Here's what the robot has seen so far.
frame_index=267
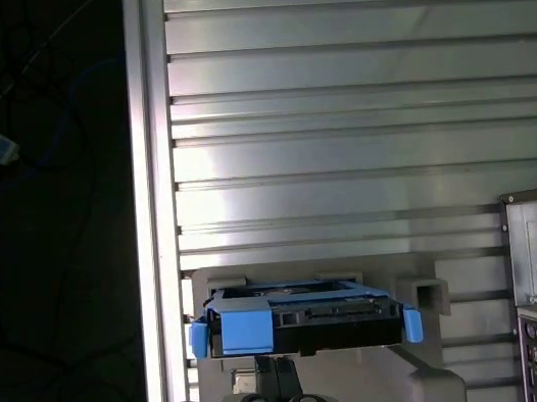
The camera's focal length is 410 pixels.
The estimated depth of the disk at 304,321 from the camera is 208 millimeters.
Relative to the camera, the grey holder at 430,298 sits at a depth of 340 millimeters.
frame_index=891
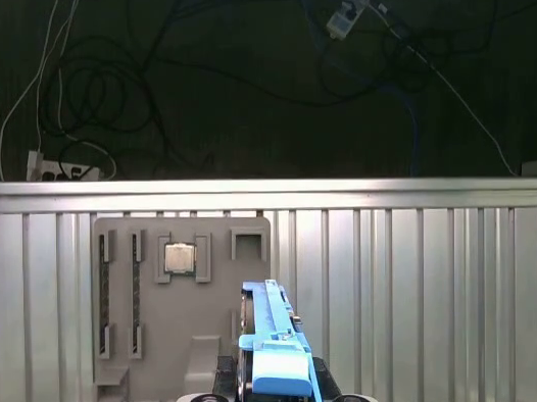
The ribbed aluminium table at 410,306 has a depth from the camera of 502 millimeters.
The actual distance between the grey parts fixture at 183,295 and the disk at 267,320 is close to 313 millimeters.
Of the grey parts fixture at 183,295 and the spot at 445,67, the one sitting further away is the spot at 445,67.
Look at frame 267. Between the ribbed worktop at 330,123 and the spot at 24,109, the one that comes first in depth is the ribbed worktop at 330,123.
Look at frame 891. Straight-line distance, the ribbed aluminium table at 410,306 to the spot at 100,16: 1293 millimeters.
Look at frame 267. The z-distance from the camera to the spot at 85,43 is 1203 millimeters.
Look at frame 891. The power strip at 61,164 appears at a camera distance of 1266 millimeters.
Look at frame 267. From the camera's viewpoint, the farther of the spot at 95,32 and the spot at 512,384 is the spot at 95,32.
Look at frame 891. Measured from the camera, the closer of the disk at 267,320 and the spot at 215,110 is the disk at 267,320.
